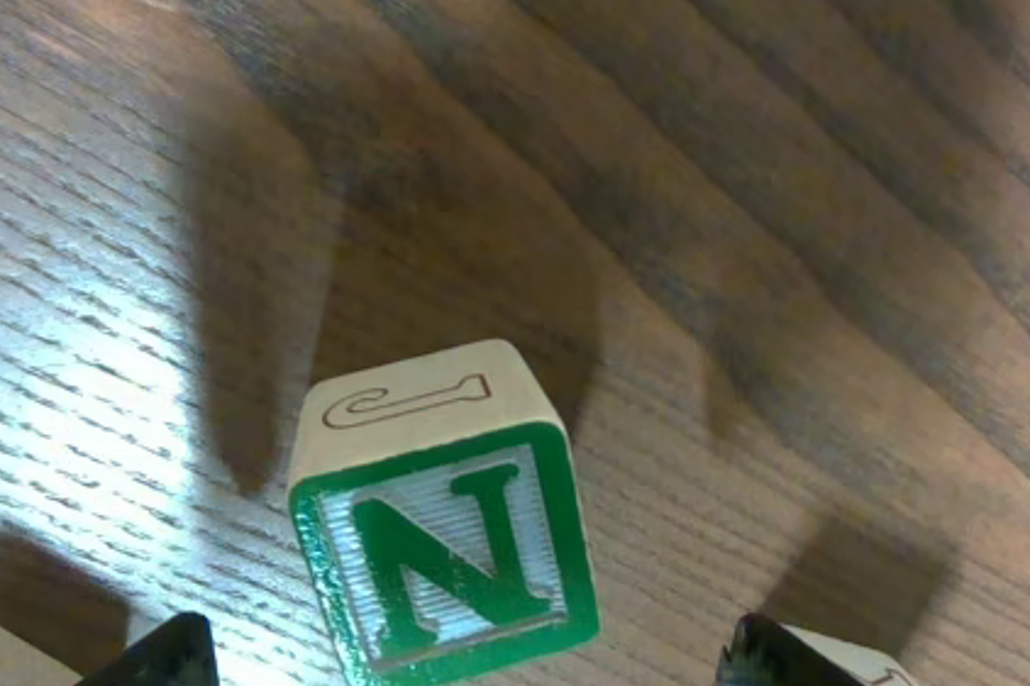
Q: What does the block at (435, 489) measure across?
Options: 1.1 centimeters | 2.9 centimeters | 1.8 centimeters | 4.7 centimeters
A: 2.9 centimeters
